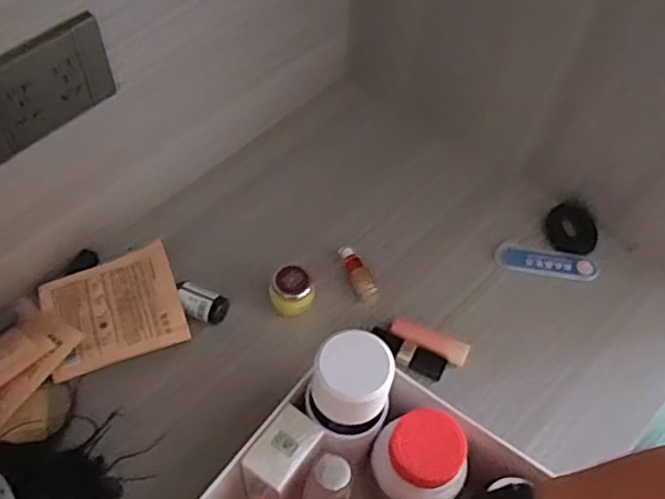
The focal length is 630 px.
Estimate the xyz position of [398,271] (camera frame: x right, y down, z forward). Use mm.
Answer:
(64, 24, 639)

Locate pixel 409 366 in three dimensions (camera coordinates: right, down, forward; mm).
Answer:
(69, 108, 581)

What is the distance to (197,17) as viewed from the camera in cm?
61.4

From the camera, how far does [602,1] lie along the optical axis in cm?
53.4

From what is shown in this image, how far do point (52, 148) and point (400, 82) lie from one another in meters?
0.348

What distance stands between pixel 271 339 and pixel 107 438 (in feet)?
0.545

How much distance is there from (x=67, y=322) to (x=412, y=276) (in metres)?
0.331

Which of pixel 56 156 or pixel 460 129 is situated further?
pixel 460 129

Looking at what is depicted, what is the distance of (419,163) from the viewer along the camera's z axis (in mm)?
675

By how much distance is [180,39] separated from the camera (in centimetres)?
61.3

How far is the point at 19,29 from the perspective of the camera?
0.550 m

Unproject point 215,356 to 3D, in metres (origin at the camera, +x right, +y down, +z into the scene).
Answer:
(-0.107, 0.098, 0.568)

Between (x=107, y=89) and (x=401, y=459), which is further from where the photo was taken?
(x=107, y=89)

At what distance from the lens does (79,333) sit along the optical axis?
1.801 ft

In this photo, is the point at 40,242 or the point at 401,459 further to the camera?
the point at 40,242

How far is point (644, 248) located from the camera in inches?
26.29

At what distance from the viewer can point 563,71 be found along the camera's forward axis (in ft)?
1.939

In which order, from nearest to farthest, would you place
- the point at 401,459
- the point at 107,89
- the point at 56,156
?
the point at 401,459, the point at 107,89, the point at 56,156

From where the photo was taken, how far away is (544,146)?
2.140 ft

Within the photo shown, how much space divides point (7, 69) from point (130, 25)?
0.169 meters

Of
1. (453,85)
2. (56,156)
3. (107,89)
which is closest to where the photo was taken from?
(107,89)

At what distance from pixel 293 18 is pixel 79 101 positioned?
24.2 centimetres

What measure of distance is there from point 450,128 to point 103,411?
0.434 m
